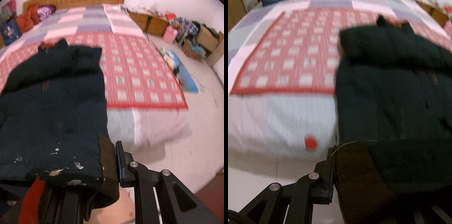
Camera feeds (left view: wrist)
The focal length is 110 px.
| the surface at [162, 158] depth | 0.711 m |
| Distance (the surface at [188, 179], the surface at [178, 118]) | 0.751 m |
| which nearer the surface at [178, 118] vs the surface at [59, 33] | The surface at [178, 118] |
| camera-to-surface at [158, 67] distance | 0.541 m |
